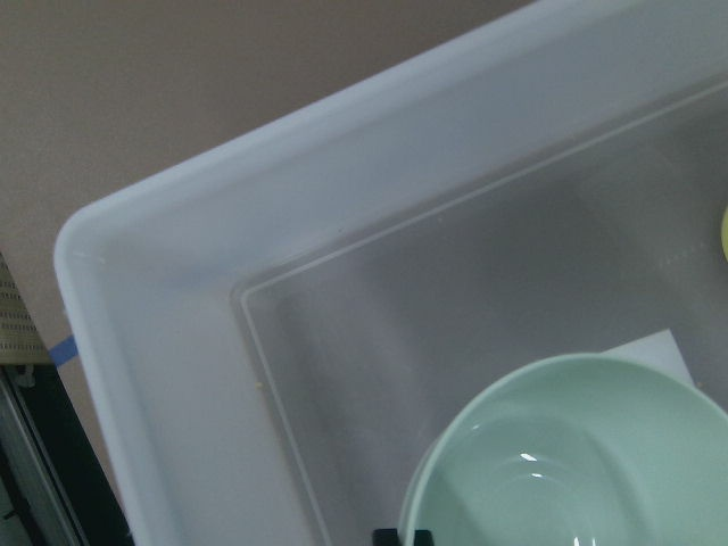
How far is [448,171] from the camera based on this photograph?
222 mm

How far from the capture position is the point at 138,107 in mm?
267

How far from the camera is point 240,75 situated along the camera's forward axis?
26.2cm

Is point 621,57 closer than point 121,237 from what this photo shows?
No

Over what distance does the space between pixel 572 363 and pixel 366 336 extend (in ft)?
0.284

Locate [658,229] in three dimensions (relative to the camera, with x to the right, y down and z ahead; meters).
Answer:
(0.124, -0.020, 0.223)

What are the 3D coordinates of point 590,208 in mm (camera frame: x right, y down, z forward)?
(97, -29, 228)

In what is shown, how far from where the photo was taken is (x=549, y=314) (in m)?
0.224

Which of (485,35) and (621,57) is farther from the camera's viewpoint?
(621,57)

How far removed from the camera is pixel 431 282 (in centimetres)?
23.2

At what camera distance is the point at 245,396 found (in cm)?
22.2

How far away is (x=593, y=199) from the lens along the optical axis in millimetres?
228

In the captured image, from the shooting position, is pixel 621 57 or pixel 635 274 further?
pixel 635 274

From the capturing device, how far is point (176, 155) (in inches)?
10.25

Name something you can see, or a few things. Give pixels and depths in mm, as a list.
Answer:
- mint-green bowl (569,456): 205 mm

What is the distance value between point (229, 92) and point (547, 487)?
0.750 feet

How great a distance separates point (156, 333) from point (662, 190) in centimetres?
21.0

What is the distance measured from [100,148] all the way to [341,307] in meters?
0.150
